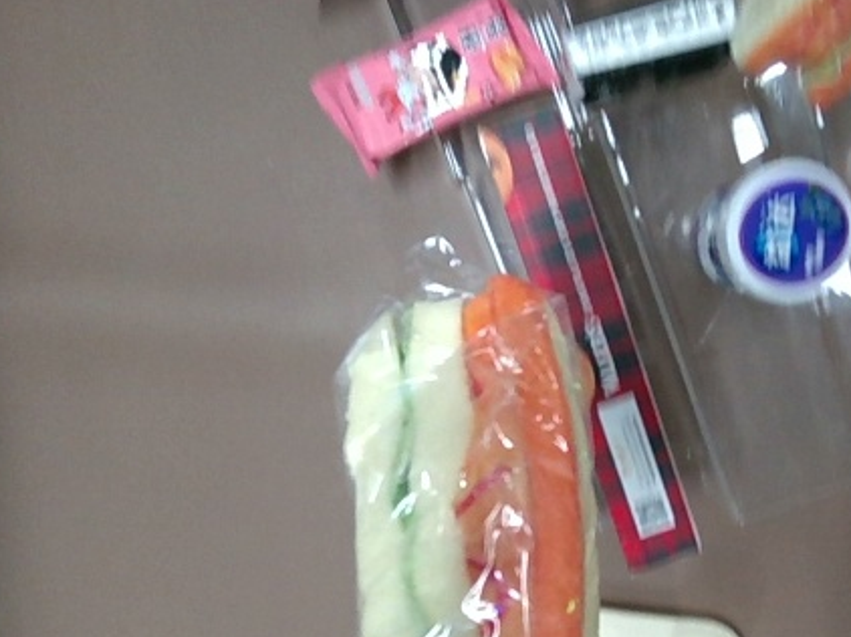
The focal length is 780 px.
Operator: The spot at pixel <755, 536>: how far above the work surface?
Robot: 0.000 meters
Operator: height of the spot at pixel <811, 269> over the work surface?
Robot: 0.171 meters
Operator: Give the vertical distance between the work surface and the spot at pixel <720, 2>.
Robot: 0.142 meters
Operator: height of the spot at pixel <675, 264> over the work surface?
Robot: 0.015 meters
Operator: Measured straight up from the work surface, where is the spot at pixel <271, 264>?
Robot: 0.000 meters
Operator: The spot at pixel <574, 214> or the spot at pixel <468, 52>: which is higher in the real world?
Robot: the spot at pixel <574, 214>
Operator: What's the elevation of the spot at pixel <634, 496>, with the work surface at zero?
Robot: 0.111 meters
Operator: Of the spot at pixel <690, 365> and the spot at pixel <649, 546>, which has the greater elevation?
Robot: the spot at pixel <649, 546>
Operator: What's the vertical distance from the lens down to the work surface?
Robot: 0.497 meters
